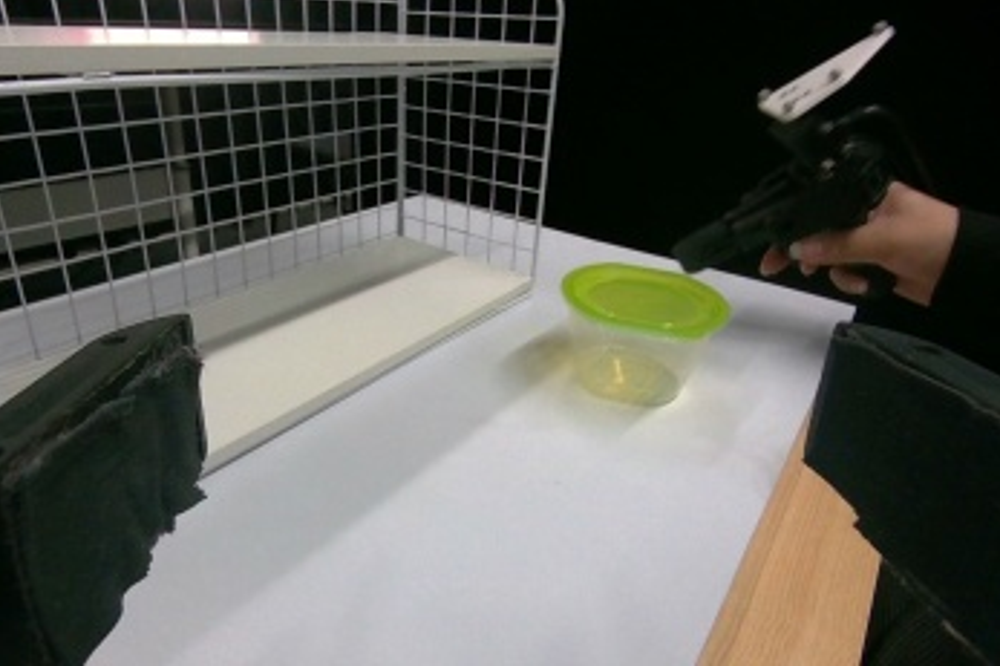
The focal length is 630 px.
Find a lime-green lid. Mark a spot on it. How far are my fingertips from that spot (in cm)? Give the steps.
Where the fingertips would meet: at (500, 362), depth ≈ 11.4 cm
Lime-green lid: at (644, 298), depth ≈ 41.2 cm
Forward = object depth - fingertip depth = 41.2 - 11.4 = 29.8 cm
Right of the fingertips ≈ 12.0 cm
Down from the fingertips ≈ -2.2 cm
Distance = √(forward² + right² + down²) = √(29.8² + 12.0² + (-2.2)²) = 32.2 cm
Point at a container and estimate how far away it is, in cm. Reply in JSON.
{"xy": [644, 367], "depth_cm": 38.3}
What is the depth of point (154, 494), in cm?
7.6
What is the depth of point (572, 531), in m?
0.297
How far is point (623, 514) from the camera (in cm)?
31.0
